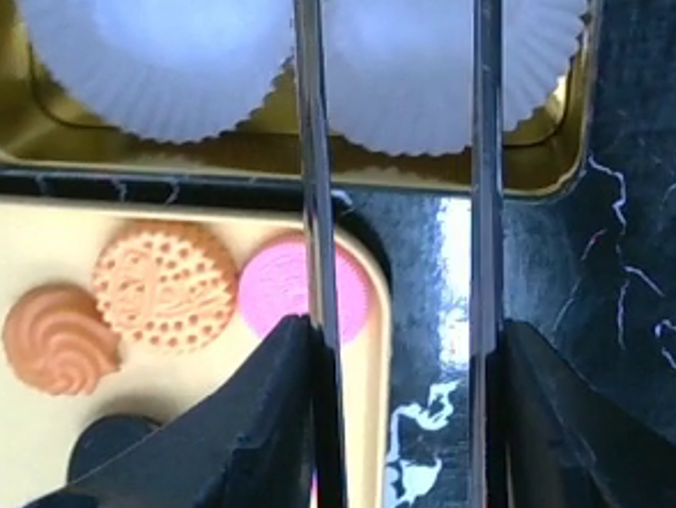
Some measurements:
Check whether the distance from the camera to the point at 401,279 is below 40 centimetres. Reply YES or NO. YES
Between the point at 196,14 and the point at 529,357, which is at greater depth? the point at 196,14
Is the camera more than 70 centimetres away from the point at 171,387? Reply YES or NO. NO
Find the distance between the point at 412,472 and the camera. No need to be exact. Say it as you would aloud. thirty-four centimetres
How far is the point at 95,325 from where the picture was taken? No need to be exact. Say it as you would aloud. thirty-two centimetres
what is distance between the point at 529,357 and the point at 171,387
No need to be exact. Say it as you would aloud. twenty-three centimetres
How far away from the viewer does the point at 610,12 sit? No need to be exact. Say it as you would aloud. twenty-seven centimetres
